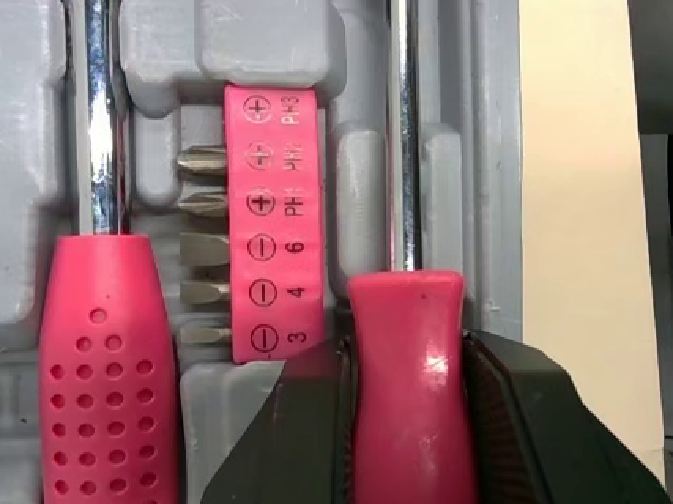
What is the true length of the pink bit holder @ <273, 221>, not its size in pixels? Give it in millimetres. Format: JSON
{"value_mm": 49}
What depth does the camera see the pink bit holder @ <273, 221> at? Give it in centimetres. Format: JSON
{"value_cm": 10.9}
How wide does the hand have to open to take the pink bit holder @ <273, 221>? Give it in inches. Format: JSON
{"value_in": 0.7}
